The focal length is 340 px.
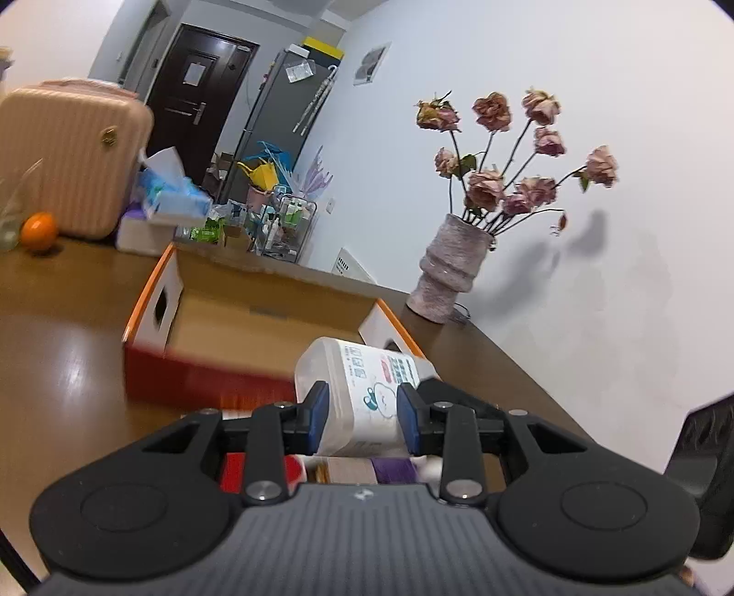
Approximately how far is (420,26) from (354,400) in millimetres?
2175

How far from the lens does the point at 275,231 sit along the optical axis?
206.3cm

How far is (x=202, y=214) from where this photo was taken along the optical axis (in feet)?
1.60

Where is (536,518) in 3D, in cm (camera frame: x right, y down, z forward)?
(3.0, 3.8, 4.6)

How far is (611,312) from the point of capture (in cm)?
58.9

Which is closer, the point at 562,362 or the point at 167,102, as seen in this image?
the point at 562,362

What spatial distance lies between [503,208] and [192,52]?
181.18 inches

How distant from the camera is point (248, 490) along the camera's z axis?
0.06 meters

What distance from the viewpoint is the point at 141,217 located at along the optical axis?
0.44m

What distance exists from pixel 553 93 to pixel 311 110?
2.42 meters

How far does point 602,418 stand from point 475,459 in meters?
0.71

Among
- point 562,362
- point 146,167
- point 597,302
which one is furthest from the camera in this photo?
point 562,362

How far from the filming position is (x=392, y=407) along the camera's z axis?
16.0 centimetres

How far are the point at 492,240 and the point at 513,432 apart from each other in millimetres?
695

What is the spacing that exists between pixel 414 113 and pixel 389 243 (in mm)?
642

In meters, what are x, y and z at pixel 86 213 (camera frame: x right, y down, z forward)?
(-0.432, -0.143, 0.386)

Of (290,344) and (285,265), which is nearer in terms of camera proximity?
(290,344)

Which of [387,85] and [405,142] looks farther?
[387,85]

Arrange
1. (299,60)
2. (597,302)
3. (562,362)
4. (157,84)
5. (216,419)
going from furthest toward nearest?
(157,84), (299,60), (562,362), (597,302), (216,419)

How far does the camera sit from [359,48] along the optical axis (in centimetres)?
224.3

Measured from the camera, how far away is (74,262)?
1.163 feet

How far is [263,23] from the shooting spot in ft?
10.42

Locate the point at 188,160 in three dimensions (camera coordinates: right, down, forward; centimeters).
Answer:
(-234.5, -192.4, 380.4)
